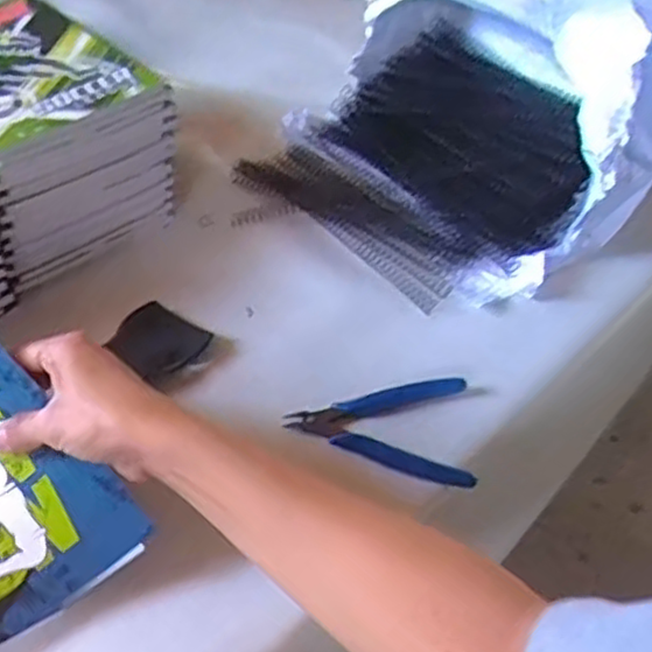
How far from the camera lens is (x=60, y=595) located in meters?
0.390

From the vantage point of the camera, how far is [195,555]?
39.5 cm

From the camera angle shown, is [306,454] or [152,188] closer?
[306,454]

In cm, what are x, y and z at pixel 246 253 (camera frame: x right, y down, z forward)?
(-6.5, -5.8, 63.0)

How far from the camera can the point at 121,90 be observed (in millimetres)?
571

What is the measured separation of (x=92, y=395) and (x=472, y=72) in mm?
458

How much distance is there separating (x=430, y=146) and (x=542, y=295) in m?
0.164

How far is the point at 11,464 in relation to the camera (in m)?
0.414

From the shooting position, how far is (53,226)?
56.7cm

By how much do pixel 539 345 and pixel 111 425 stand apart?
33.8cm

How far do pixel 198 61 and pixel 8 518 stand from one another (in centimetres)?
67.8

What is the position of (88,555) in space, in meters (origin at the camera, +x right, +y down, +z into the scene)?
(-0.131, 0.127, 0.401)

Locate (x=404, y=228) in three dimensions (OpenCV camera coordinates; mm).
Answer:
(61, -77, 653)

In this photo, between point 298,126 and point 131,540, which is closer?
point 131,540

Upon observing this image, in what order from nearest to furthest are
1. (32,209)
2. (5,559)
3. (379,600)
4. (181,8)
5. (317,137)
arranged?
(379,600)
(5,559)
(32,209)
(317,137)
(181,8)

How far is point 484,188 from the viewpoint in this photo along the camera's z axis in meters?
0.652

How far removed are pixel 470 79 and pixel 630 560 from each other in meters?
1.033

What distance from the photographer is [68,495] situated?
1.343ft

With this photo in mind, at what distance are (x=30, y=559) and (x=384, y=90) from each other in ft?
1.688

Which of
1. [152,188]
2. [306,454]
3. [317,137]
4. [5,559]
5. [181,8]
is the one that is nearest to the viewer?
[5,559]

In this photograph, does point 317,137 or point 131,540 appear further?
point 317,137

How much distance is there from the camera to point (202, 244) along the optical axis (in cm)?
63.7

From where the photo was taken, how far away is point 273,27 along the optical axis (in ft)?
2.982
